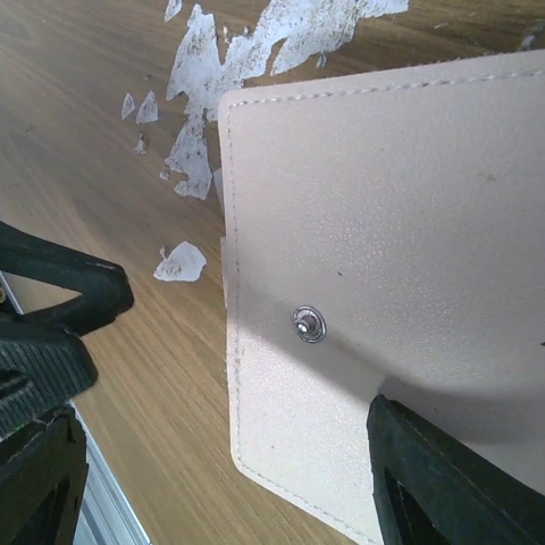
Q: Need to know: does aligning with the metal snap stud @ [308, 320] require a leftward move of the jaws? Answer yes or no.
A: no
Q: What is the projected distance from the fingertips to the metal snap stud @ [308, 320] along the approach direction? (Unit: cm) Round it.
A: 2 centimeters
